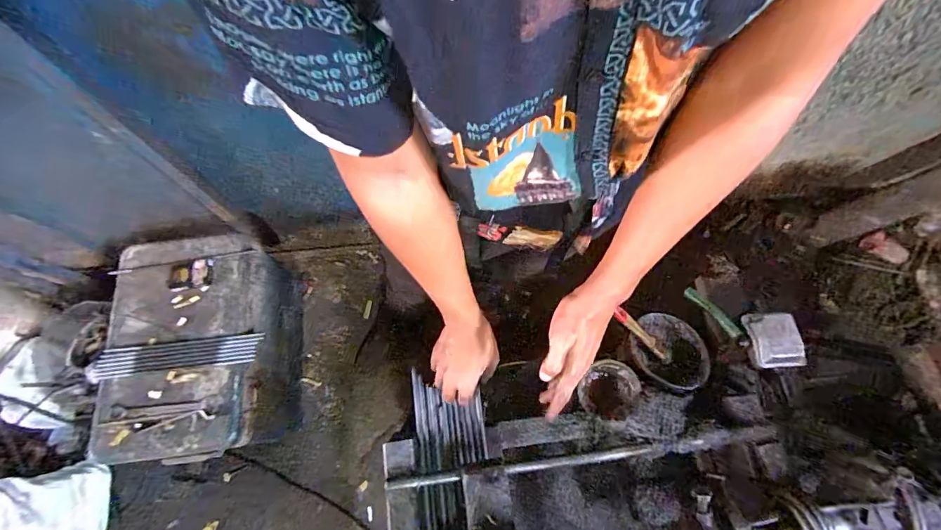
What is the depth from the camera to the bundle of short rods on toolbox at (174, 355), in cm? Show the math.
Edge pixels: (86, 368), (259, 344)
Actual size parallel to the image plane ≈ 38.7 cm
Size in pixels = √((259 - 86)² + (368 - 344)²) = 175 px
Focal length ≈ 420 px
Distance from the camera = focal length × actual size / size in pixels = 420 × 38.7 / 175 = 92.9 cm
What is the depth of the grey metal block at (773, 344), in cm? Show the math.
Edge pixels: (748, 352), (805, 352)
Actual size parallel to the image plane ≈ 9.1 cm
Size in pixels = 805 - 748 = 57 px
Distance from the camera = focal length × actual size / size in pixels = 420 × 9.1 / 57 = 67.1 cm
